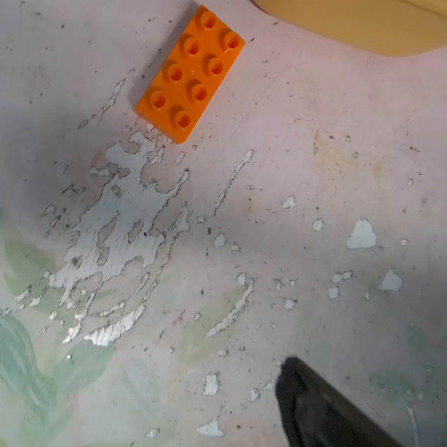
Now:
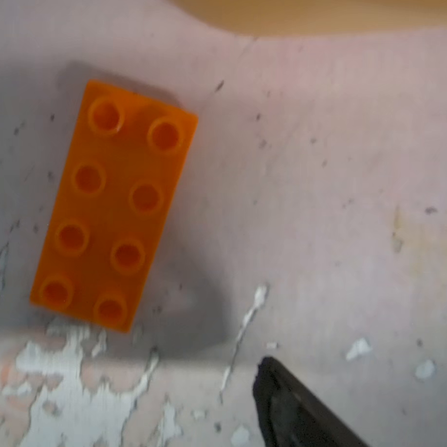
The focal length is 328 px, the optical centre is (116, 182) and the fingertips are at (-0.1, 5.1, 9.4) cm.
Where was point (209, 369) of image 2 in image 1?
[213, 192]
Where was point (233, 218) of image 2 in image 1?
[244, 108]
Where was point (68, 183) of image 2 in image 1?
[182, 45]
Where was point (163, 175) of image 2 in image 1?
[226, 60]
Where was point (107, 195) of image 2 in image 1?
[198, 59]
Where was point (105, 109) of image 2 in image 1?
[209, 17]
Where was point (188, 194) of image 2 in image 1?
[226, 86]
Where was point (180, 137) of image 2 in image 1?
[238, 44]
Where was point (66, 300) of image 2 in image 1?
[162, 106]
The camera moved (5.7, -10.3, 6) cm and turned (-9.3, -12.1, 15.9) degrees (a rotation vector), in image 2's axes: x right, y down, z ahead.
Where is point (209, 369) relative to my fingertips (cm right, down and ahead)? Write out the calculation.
Match in image 1: (213, 192)
Lens distortion: small
Without the rotation = (213, 192) rotated by (9.3, 12.1, -15.9) degrees = (287, 97)
Disparity in y = 97 - 369 = -272 px
Pixels from centre = 97 - 182 = -85 px
Depth = (focal length · move down - pixels from centre · move ahead) / disparity = (328 · (-10.3) - (-85) · 6) / (-272) = (-3378.4 - (-510)) / (-272) = -2868.4 / (-272) = 10.5 cm
Right of the camera ≈ 3.0 cm
Down from the camera ≈ 5.5 cm
Offset = (right, down, depth) - fingertips = (3.0, 5.5, 10.5) - (-0.1, 5.1, 9.4) = (3.1, 0.4, 1.1) cm
Would the fingertips close on that exact spot? maybe
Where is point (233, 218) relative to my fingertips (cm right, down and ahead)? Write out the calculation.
Match in image 1: (244, 108)
Lens distortion: small
Without the rotation = (244, 108) rotated by (9.3, 12.1, -15.9) degrees = (304, -12)
Disparity in y = -12 - 218 = -230 px
Pixels from centre = -12 - 182 = -194 px
Depth = (focal length · move down - pixels from centre · move ahead) / disparity = (328 · (-10.3) - (-194) · 6) / (-230) = (-3378.4 - (-1164)) / (-230) = -2214.4 / (-230) = 9.6 cm
Right of the camera = (x - centre x) · depth / focal length = (233 - 116) · 9.6 / 328 = 3.4 cm
Down from the camera = (y - centre y) · depth / focal length = (218 - 182) · 9.6 / 328 = 1.1 cm
Offset = (right, down, depth) - fingertips = (3.4, 1.1, 9.6) - (-0.1, 5.1, 9.4) = (3.5, -4.0, 0.2) cm
Would the fingertips close on that exact spot? no
